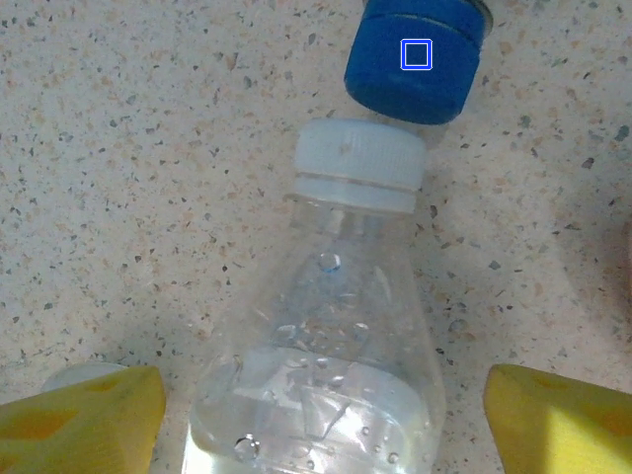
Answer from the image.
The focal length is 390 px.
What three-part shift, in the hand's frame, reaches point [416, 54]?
right: 2.0 centimetres, up: 7.2 centimetres, forward: 2.4 centimetres
